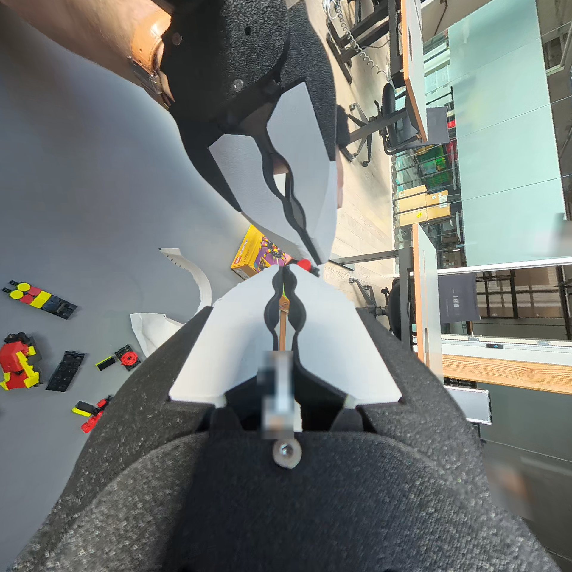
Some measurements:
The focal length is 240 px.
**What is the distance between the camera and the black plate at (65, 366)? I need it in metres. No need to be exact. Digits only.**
0.25

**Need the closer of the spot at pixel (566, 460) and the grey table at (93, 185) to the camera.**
grey table at (93, 185)

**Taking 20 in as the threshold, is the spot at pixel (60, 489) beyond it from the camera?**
no

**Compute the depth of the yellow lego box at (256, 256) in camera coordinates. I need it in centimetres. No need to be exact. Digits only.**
41

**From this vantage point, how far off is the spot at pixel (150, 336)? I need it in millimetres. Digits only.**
278

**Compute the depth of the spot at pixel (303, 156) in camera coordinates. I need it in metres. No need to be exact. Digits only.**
0.13

